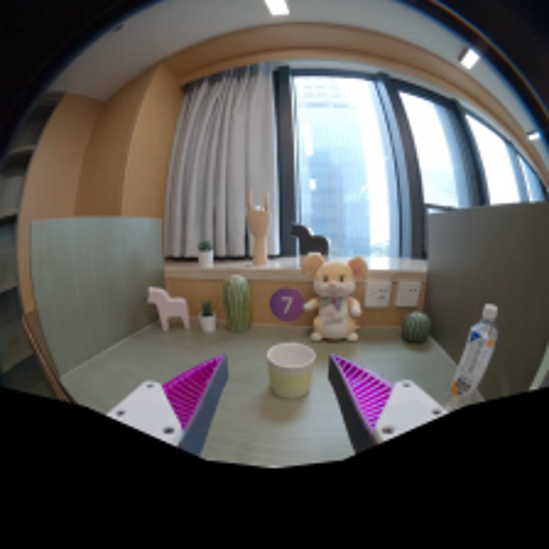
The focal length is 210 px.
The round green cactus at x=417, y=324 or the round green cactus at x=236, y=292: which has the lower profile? The round green cactus at x=417, y=324.
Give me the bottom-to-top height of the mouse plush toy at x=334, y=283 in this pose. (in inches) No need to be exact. ~9 in.
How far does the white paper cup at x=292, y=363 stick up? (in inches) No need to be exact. ~3 in.
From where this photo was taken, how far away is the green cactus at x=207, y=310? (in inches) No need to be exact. ~27 in.
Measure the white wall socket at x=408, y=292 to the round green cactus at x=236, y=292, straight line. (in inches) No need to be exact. ~22 in.
